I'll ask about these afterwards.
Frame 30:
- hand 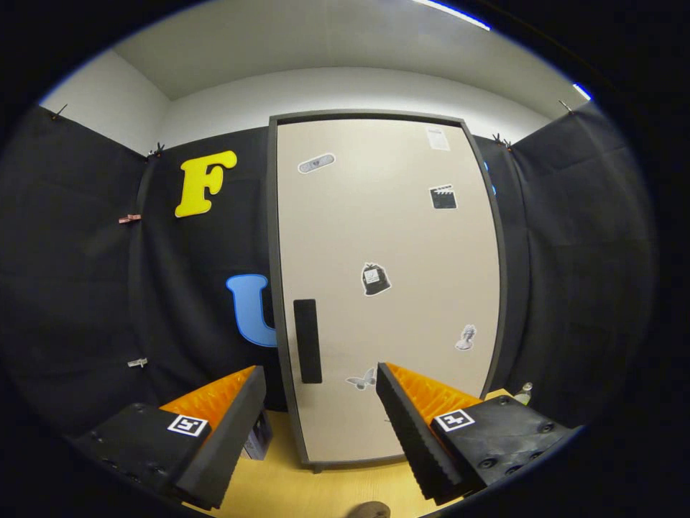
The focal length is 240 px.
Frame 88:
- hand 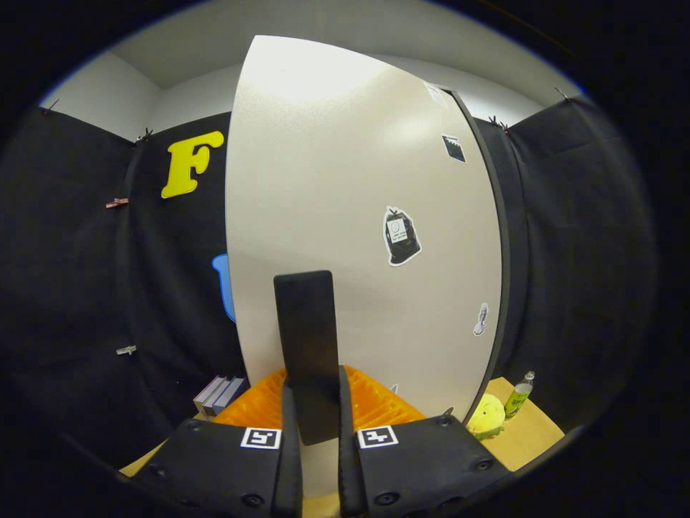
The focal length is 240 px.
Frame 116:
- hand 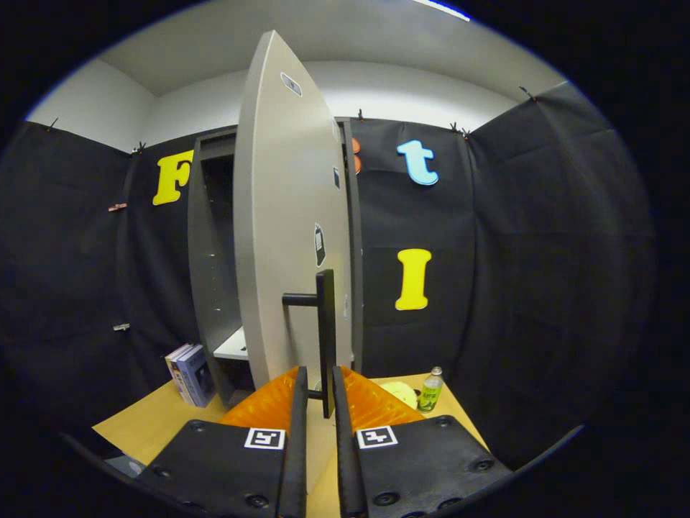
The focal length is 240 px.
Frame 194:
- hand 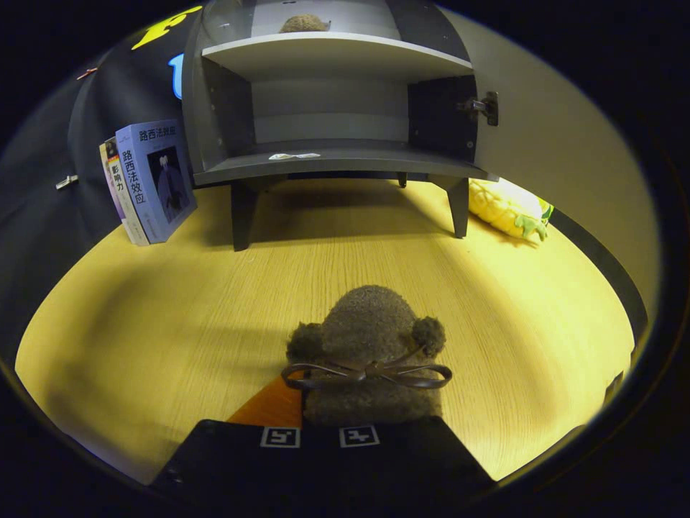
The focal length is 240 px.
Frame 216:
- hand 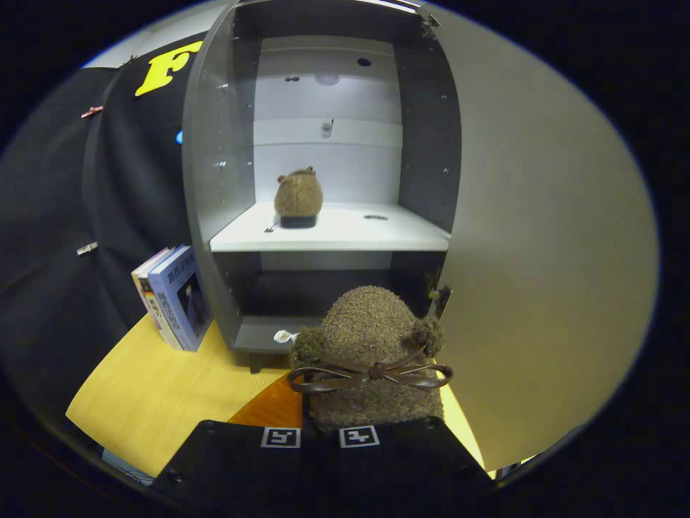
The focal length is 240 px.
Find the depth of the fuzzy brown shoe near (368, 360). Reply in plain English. The picture puts the fuzzy brown shoe near (368, 360) at a depth of 0.11m.
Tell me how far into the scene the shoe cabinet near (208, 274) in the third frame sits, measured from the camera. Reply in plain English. From the lens, the shoe cabinet near (208, 274) in the third frame is about 0.51m away.
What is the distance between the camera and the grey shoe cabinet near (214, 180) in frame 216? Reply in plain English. The distance between the camera and the grey shoe cabinet near (214, 180) in frame 216 comes out to 0.28m.
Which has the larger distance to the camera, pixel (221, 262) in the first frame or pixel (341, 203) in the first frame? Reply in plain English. Looking at pixel (221, 262) in the first frame and pixel (341, 203) in the first frame, the one further back is pixel (221, 262) in the first frame.
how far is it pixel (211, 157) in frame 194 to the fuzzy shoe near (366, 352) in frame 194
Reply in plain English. In the real scene, pixel (211, 157) in frame 194 and the fuzzy shoe near (366, 352) in frame 194 are separated by 0.28m, point to point.
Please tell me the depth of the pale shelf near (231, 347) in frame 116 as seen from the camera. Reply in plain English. The scene depth at the pale shelf near (231, 347) in frame 116 is 0.51m.
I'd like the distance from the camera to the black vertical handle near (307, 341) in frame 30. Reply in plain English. By my estimate, the black vertical handle near (307, 341) in frame 30 is 0.30m from the camera.
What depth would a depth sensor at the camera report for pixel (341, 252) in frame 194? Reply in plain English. Pixel (341, 252) in frame 194 appears at a camera distance of 0.30m.
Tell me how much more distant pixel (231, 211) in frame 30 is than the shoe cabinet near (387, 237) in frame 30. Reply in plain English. Pixel (231, 211) in frame 30 is more remote from the camera than the shoe cabinet near (387, 237) in frame 30 by 0.44m.
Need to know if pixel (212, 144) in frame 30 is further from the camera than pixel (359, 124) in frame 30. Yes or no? Yes
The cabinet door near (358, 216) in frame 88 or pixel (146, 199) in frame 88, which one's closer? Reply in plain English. Looking at pixel (146, 199) in frame 88 and the cabinet door near (358, 216) in frame 88, what sits nearer the lens is the cabinet door near (358, 216) in frame 88.
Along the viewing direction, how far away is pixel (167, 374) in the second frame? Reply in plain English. Pixel (167, 374) in the second frame is at a depth of 0.60m.
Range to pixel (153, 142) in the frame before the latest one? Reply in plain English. The distance between the lens and pixel (153, 142) in the frame before the latest one is 0.24m.
